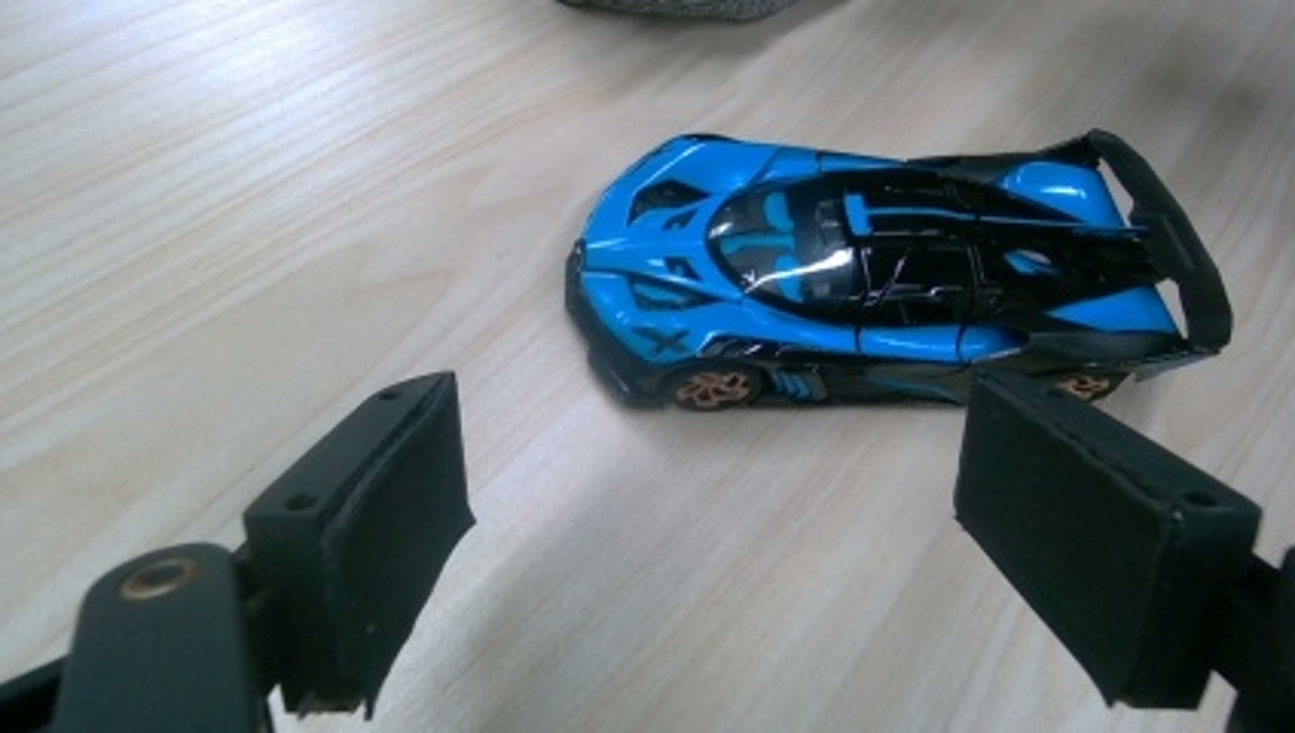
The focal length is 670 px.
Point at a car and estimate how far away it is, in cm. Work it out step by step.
Location: (798, 276)
Edge pixels: (566, 275), (1213, 265)
Span in pixels = √((1213 - 566)² + (275 - 265)²) = 647 px
True span ≈ 15.5 cm
Depth = focal length × true span / span in pixels = 670 × 15.5 / 647 = 16.1 cm
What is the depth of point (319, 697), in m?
0.07
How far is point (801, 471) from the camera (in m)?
0.16
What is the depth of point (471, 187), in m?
0.18
